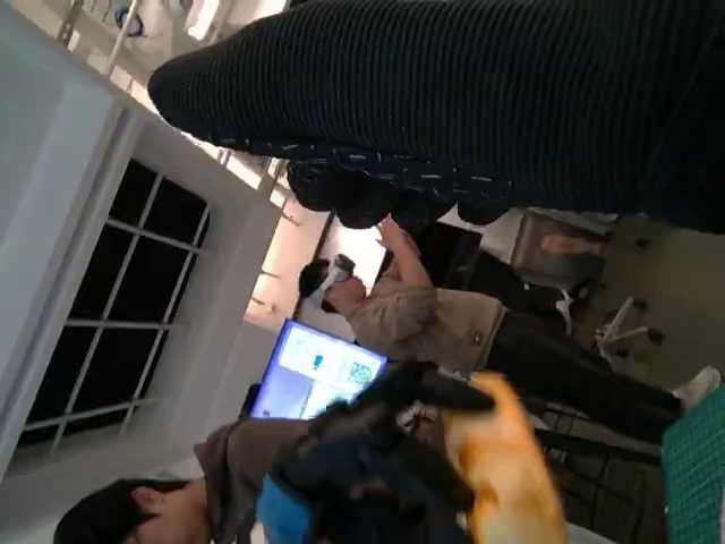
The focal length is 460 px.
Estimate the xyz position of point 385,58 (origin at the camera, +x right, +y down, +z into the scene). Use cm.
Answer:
(0.4, -3.6, 7.8)

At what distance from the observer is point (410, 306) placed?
4.352 feet

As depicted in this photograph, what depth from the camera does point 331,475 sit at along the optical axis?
0.241 meters

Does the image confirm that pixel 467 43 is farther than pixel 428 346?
No

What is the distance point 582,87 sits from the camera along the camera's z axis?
69 millimetres

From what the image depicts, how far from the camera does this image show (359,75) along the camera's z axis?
7.9 cm

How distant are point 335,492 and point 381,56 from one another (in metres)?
0.225

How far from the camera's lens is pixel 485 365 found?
130.2 centimetres

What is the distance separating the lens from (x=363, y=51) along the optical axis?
79 mm

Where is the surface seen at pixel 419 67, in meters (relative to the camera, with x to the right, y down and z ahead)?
(0.010, -0.035, 0.077)

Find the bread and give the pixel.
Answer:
(504, 470)

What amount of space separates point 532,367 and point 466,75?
4.274ft

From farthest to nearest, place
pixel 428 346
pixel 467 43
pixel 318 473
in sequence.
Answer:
pixel 428 346, pixel 318 473, pixel 467 43

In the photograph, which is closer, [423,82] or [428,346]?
[423,82]

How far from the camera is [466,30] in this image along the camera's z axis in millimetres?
76

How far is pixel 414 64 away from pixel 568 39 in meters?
0.024

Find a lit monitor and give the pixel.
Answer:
[310, 368]

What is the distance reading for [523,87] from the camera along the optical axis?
0.072 metres
